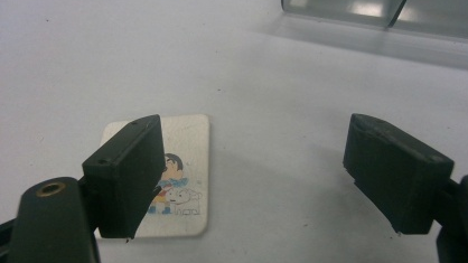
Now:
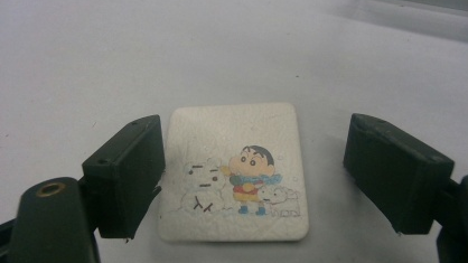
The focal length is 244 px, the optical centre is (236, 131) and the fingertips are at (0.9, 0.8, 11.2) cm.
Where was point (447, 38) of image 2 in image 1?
[355, 50]
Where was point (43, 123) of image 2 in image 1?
out of view
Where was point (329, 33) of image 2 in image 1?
[252, 49]
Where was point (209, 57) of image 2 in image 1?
[146, 76]
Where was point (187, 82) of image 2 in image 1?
[124, 98]
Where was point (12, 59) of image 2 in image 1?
out of view
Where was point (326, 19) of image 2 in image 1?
[251, 37]
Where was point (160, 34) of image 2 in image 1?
[108, 56]
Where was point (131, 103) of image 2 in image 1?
[75, 119]
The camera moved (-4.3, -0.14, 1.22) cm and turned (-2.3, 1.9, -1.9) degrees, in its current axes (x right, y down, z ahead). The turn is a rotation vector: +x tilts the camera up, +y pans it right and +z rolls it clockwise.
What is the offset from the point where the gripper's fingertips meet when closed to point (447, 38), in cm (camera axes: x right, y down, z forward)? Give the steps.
Same point in image 1: (355, 50)
Lens distortion: small
Without the rotation = (355, 50) rotated by (2.3, -1.9, 1.9) degrees = (349, 44)
Shift in x = 349 - 447 = -98 px
Pixels from centre = 349 - 236 = 113 px
Depth = (focal length * move right - pixels from centre * move ahead) / shift = (244 * (-4.3) - 113 * 1.22) / (-98) = (-1049.2 - 137.86) / (-98) = -1187.06 / (-98) = 12.1 cm
Right of the camera: about 10.6 cm
Down from the camera: about -4.7 cm
From the fingertips = (right, down, depth) - fingertips = (10.6, -4.7, 12.1) - (0.9, 0.8, 11.2) = (9.7, -5.5, 0.9) cm
Would closing now pinch that exact spot? no
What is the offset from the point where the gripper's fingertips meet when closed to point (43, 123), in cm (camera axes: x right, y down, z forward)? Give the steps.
Same point in image 1: out of view, so can't triangulate
Estimated depth: about 12.2 cm
Right of the camera: about -9.8 cm
Down from the camera: about -0.4 cm
From the fingertips = (right, down, depth) - fingertips = (-9.8, -0.4, 12.2) - (0.9, 0.8, 11.2) = (-10.7, -1.2, 1.0) cm
Would closing now pinch that exact spot? no
